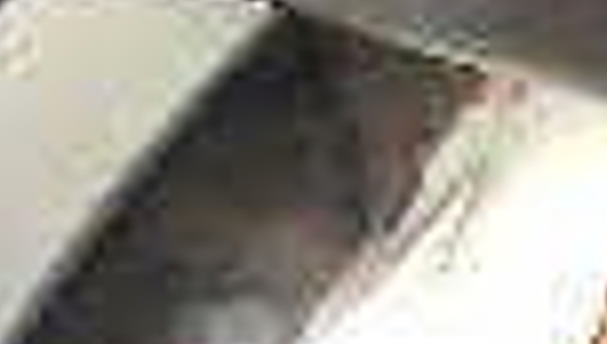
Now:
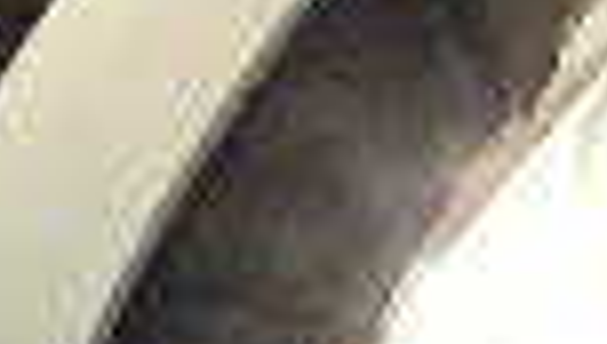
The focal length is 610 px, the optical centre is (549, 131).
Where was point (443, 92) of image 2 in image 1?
[311, 209]
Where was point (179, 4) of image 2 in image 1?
[67, 91]
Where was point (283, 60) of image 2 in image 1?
[169, 156]
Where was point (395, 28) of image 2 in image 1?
[270, 142]
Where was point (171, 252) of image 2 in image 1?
[40, 340]
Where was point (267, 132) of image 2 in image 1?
[146, 227]
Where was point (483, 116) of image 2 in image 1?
[347, 236]
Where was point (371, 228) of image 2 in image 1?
[236, 338]
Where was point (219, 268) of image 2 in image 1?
out of view
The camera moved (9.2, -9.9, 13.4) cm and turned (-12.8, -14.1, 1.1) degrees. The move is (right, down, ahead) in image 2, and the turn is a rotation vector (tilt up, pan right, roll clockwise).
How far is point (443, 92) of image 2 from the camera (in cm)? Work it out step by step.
In image 1: (311, 209)
Lens distortion: too large to triangulate
Depth by eye ≈ 274.5 cm
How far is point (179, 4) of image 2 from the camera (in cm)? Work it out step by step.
In image 1: (67, 91)
Lens distortion: too large to triangulate
Depth by eye ≈ 192.5 cm
